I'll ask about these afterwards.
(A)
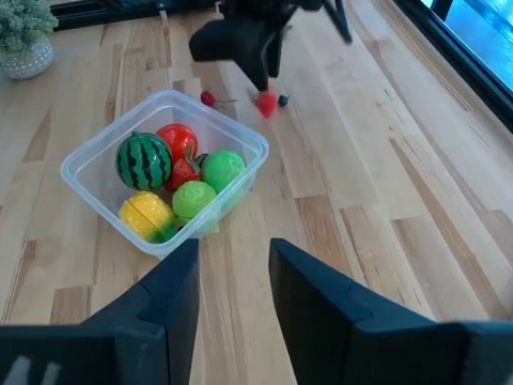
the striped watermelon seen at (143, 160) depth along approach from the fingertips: 10.4 inches
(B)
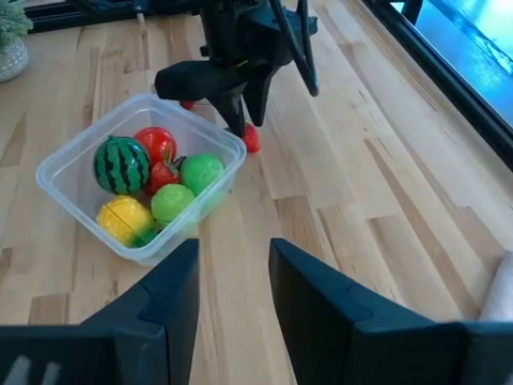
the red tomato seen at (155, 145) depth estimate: 15.5 inches
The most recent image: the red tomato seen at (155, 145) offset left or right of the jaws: 2.7 inches to the left
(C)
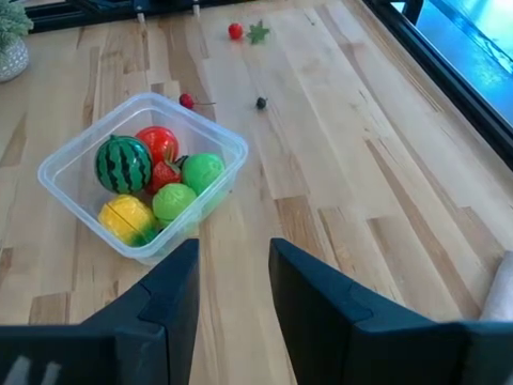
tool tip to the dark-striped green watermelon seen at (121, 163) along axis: 10.2 inches
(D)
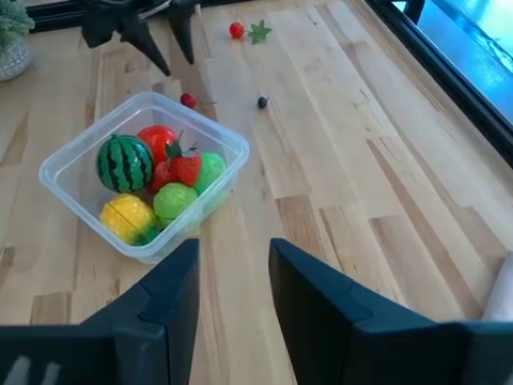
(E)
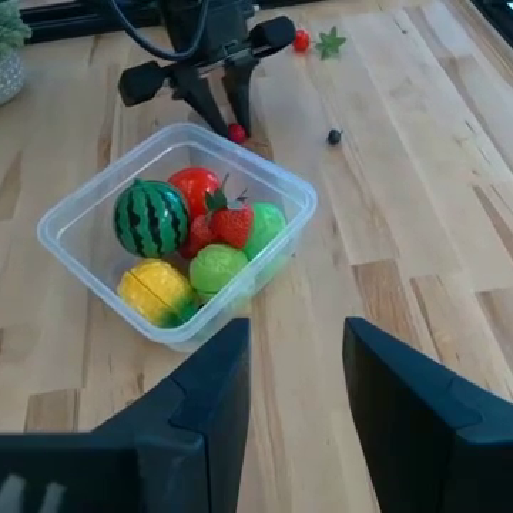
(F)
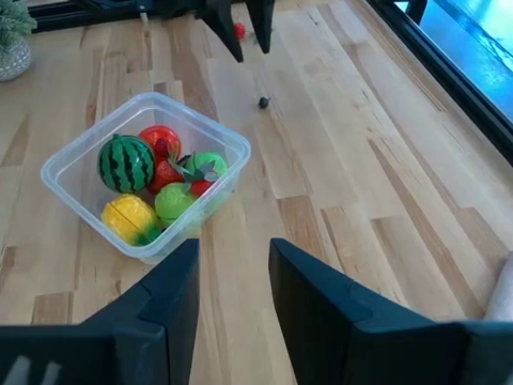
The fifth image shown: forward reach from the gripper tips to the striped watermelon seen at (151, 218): 10.2 inches
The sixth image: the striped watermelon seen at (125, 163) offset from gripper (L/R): 3.8 inches to the left
